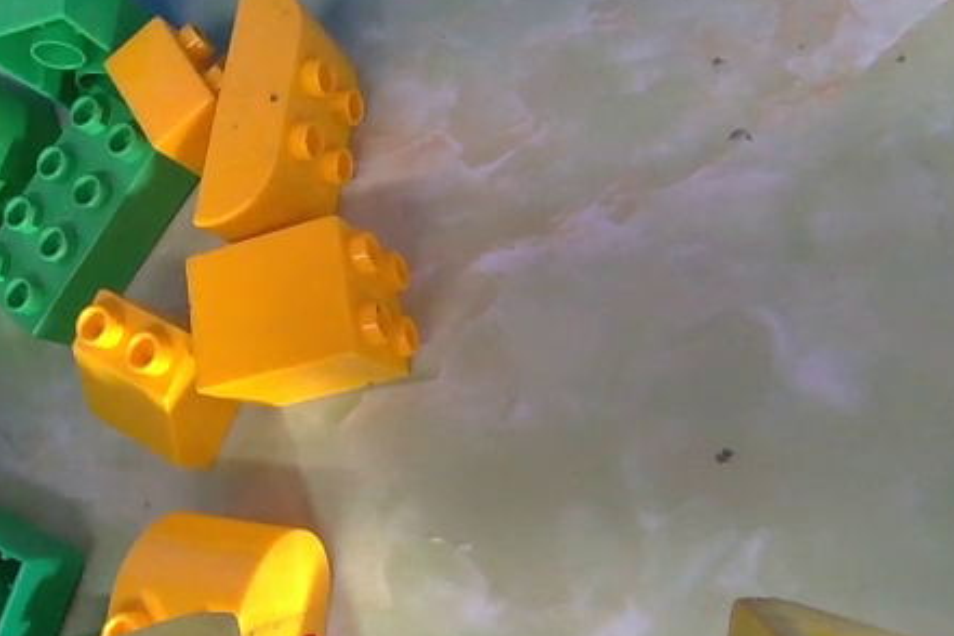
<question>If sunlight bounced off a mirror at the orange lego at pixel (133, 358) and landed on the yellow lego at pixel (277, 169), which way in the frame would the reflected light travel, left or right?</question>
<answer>right</answer>
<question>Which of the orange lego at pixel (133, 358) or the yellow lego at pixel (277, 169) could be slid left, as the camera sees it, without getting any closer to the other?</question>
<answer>the orange lego</answer>
